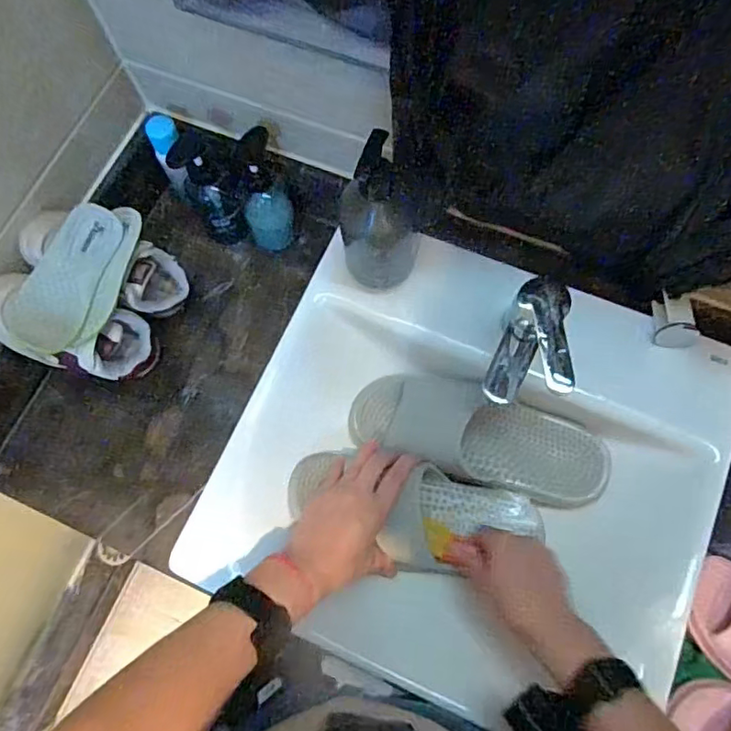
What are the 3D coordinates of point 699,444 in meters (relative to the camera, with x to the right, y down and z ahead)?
(0.325, 0.076, 0.552)

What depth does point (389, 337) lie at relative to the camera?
0.615m

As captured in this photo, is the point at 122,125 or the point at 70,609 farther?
the point at 70,609

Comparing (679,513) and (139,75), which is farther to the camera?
(139,75)

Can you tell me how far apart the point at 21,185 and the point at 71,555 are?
2.583 feet

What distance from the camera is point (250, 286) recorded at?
753mm

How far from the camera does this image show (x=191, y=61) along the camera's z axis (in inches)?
24.77

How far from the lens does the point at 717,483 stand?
1.757 feet

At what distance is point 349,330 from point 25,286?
0.348 meters

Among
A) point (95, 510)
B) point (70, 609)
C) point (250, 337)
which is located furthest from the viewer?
point (70, 609)

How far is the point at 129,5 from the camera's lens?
588 mm

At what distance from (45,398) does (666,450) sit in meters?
0.708

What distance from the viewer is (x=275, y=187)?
0.702m

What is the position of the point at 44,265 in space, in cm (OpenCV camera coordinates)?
(-34.5, -10.7, 60.9)

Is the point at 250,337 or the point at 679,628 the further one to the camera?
the point at 250,337

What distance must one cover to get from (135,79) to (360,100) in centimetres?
31.4

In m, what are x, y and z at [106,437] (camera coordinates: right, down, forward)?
(-0.316, 0.088, 0.693)

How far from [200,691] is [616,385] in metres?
0.472

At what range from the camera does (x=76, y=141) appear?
63.9 cm

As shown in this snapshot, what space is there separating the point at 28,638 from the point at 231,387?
0.752 metres

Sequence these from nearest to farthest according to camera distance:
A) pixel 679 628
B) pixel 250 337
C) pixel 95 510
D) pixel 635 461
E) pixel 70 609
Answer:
pixel 679 628
pixel 635 461
pixel 95 510
pixel 250 337
pixel 70 609

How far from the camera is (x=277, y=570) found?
43.0 centimetres

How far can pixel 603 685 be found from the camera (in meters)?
0.380
